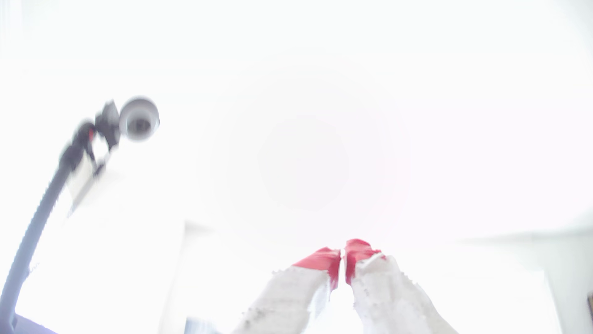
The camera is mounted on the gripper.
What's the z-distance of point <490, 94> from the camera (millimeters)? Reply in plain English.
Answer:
It's 495 millimeters away.
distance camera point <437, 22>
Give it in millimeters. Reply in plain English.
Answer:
I'd say 420 millimeters.
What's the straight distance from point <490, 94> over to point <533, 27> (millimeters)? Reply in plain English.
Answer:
Close to 135 millimeters.
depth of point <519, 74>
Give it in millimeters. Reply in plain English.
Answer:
I'd estimate 464 millimeters.
